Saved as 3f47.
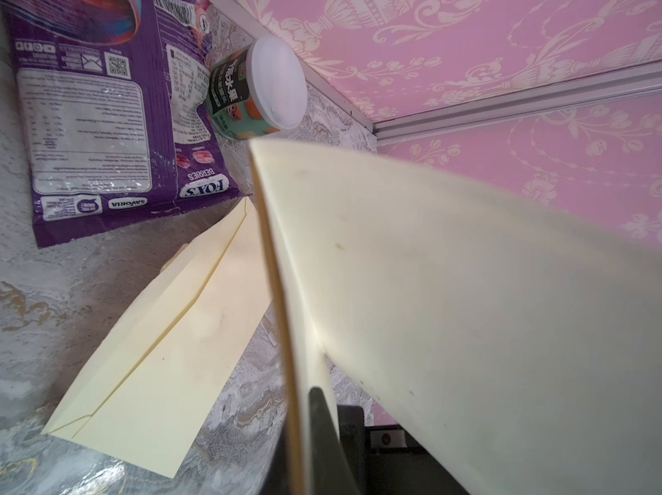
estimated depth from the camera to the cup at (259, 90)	21.1 cm
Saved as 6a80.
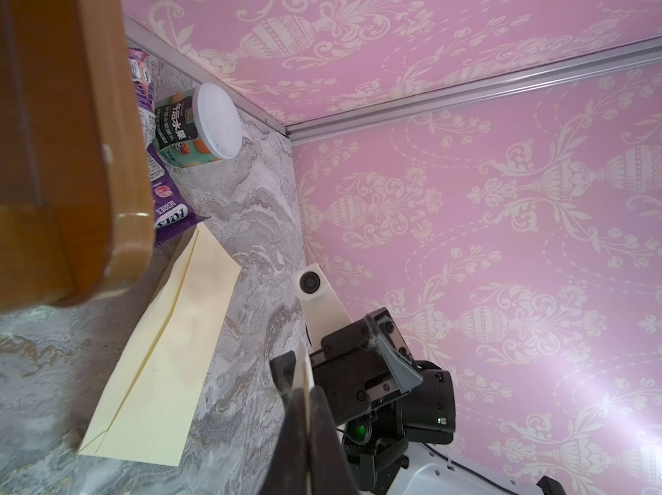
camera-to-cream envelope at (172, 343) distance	26.8 cm
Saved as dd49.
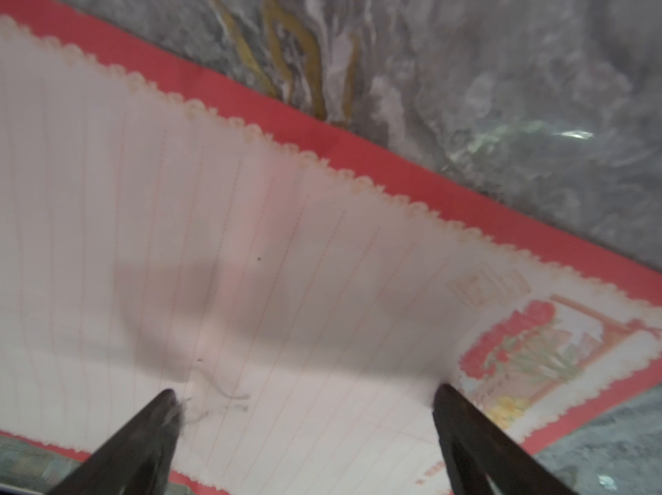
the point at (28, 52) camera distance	5.4 cm
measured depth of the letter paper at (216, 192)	6.7 cm
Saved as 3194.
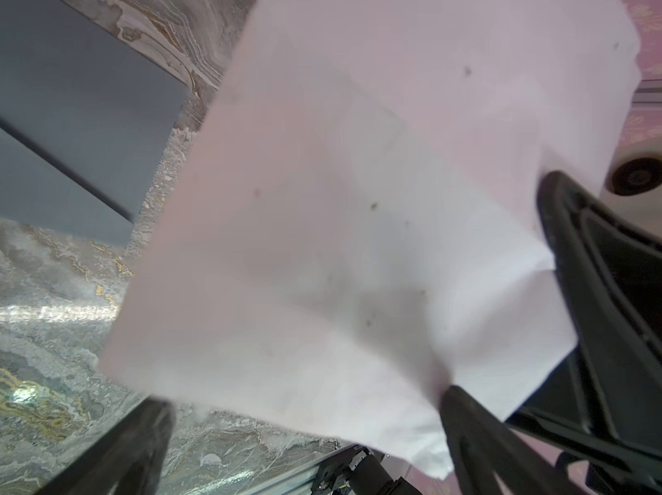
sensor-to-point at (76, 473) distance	5.8 cm
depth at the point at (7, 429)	16.9 cm
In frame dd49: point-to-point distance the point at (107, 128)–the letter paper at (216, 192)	2.8 cm
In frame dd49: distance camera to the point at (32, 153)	6.3 cm
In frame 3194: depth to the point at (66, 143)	14.4 cm
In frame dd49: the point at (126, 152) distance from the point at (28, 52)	2.5 cm
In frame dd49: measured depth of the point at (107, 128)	6.0 cm
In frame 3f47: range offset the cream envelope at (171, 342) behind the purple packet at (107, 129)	6.6 cm
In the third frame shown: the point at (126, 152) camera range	6.3 cm
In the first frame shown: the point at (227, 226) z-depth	26.6 cm
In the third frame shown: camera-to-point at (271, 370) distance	9.6 cm
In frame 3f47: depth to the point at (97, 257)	17.6 cm
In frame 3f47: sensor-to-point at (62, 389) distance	16.2 cm
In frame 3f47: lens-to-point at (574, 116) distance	49.4 cm
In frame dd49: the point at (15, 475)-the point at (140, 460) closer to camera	the point at (140, 460)
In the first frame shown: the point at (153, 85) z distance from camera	16.6 cm
